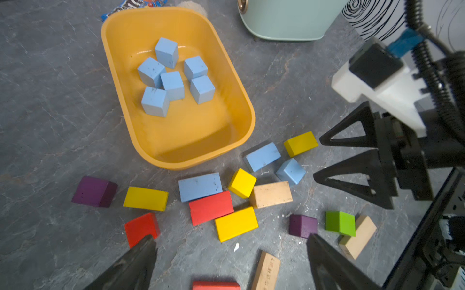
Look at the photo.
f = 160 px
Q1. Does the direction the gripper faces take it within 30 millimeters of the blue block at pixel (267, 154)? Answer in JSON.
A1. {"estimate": false}

